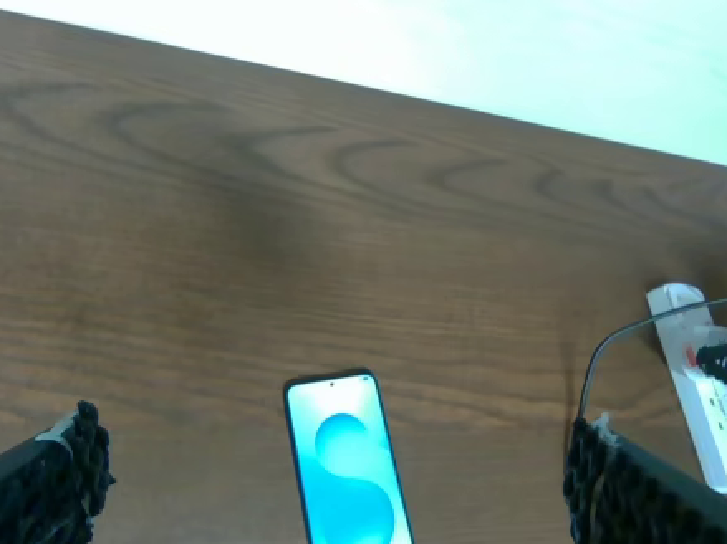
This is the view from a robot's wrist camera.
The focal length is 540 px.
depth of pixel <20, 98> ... 43 cm
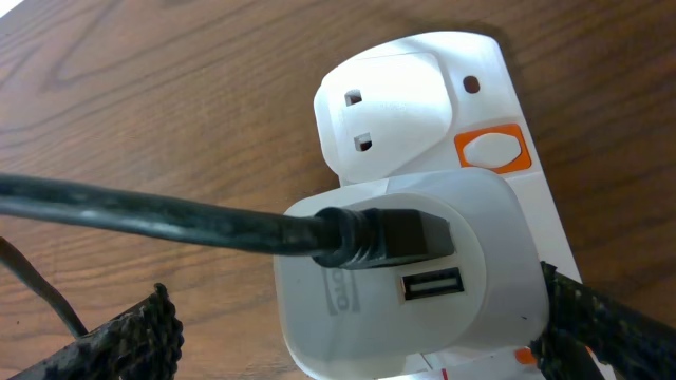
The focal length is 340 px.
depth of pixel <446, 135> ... 11 cm
